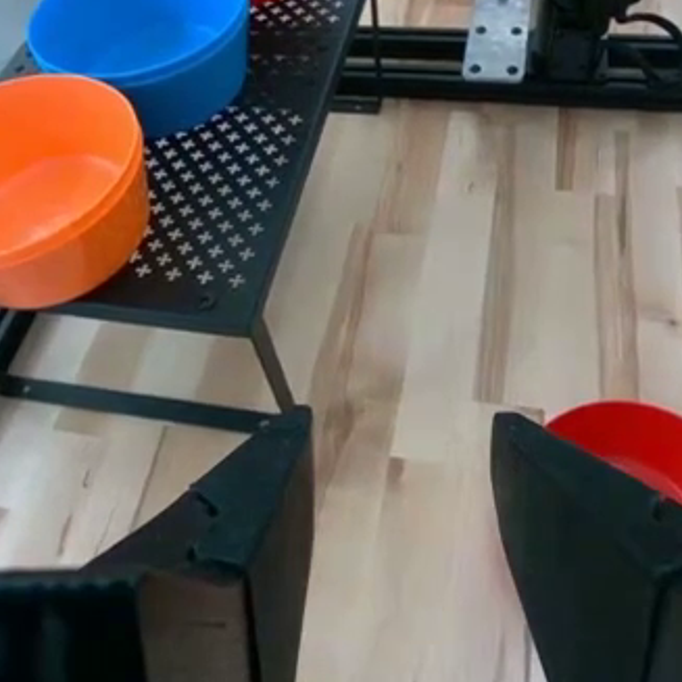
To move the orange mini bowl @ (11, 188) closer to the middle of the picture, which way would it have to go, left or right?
Right.

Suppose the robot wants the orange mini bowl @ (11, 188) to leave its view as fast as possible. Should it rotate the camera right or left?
Right.

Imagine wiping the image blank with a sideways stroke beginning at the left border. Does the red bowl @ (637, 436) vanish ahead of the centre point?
No.

